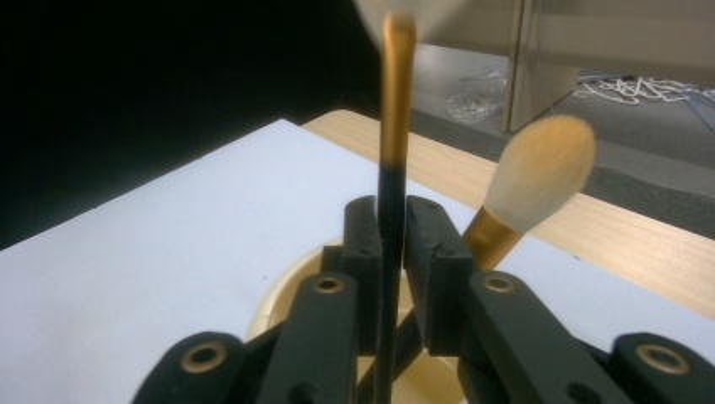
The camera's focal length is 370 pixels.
Q: How far does the spot at [238, 73] lie from the point of view of this shot?
A: 48.3 cm.
Q: farther from camera: the spot at [117, 110] than the spot at [48, 244]? Answer yes or no.
A: Yes.
Q: Straight-line distance, the spot at [238, 73] to the spot at [435, 150]?
A: 27.7 cm.
Q: From where this photo was taken, how far away is the spot at [452, 207]?
A: 31.6 cm.
Q: For this image, determine the depth of the spot at [27, 339].
A: 26.5 cm.
